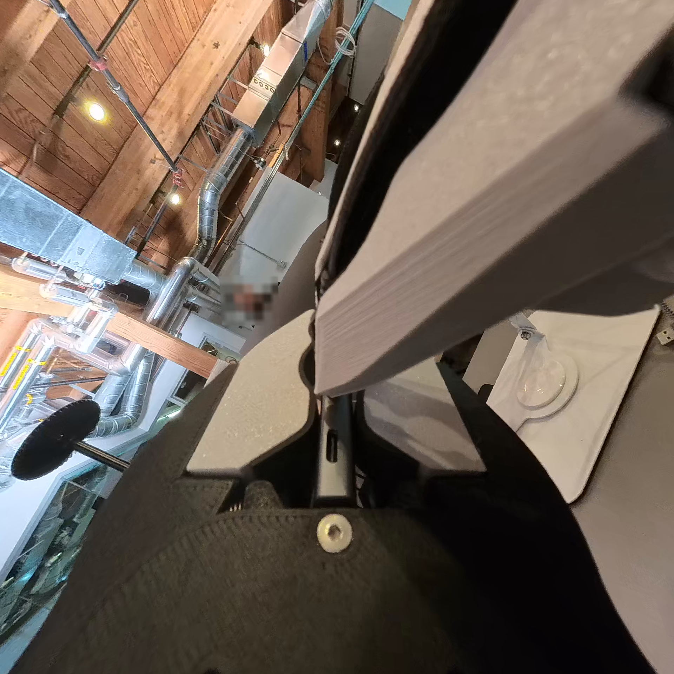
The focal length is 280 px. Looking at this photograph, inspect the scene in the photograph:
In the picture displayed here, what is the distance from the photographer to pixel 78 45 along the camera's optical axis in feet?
6.578

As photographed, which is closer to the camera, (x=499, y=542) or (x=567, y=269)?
(x=567, y=269)

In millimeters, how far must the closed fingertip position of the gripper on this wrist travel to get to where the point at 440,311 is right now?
107

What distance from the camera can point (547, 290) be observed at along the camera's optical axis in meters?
0.032

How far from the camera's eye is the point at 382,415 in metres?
0.075

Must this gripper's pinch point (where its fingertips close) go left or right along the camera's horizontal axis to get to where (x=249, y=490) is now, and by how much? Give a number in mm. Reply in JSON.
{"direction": "left", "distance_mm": 18}

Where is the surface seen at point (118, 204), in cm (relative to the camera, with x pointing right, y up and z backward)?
(-202.2, 122.3, -261.6)

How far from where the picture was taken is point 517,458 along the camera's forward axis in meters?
0.065

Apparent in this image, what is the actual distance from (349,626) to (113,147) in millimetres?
3716

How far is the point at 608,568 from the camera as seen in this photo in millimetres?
205

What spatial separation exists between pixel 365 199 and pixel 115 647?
0.080 m

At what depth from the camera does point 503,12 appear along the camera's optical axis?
3.4cm

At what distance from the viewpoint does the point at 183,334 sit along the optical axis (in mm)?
3835

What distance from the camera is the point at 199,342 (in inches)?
151.24

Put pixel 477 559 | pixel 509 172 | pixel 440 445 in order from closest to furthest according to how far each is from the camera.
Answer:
pixel 509 172
pixel 477 559
pixel 440 445

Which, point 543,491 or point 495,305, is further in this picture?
point 543,491

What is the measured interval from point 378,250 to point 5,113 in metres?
3.136

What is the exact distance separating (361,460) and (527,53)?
77mm

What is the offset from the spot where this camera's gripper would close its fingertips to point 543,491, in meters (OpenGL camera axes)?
(0.043, -0.043, 0.084)

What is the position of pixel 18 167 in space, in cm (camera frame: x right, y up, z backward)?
(-228.2, 120.9, -202.3)

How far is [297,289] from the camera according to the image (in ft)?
1.503

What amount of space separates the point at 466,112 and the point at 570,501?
0.330 metres

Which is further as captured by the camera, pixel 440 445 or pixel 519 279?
pixel 440 445

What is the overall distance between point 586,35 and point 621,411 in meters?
0.333

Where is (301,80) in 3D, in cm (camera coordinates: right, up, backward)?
(-60.9, 443.2, -488.1)

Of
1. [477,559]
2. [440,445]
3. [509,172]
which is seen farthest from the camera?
[440,445]
